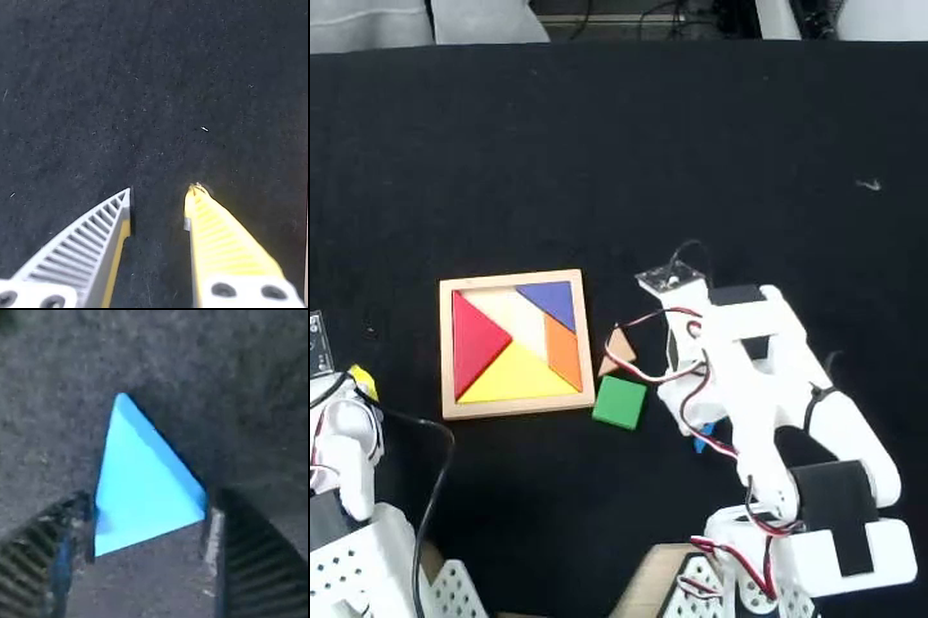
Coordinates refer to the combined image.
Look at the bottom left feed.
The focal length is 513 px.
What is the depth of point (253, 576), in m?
0.10
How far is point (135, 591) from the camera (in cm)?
16.3
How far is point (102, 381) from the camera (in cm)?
11.5
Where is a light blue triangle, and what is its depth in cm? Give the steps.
Position in the image: (144, 482)
Edges: (100, 474), (194, 477)
Apparent span = √((194 - 100)² + (477 - 474)²) = 94 px
Real span ≈ 2.3 cm
Distance = focal length · real span / apparent span = 513 · 2.3 / 94 = 12.6 cm
